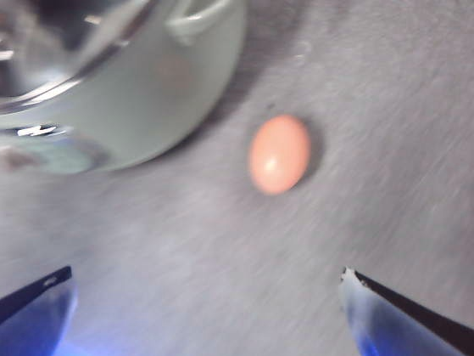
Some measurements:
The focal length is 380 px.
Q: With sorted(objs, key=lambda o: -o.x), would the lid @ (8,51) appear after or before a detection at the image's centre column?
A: after
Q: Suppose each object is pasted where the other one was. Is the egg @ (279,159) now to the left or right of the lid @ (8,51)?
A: left
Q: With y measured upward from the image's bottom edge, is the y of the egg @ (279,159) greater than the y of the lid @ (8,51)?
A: no
